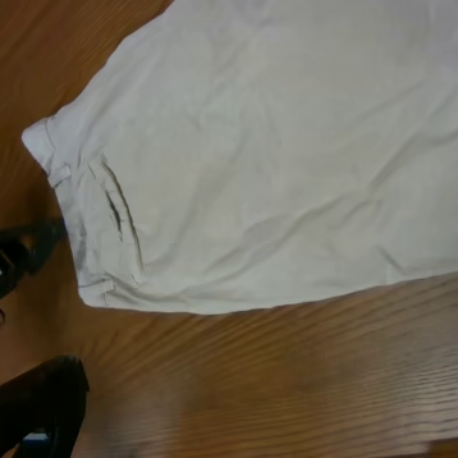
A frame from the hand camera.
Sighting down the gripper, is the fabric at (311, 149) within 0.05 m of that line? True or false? true
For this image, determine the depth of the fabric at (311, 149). 0.353 m
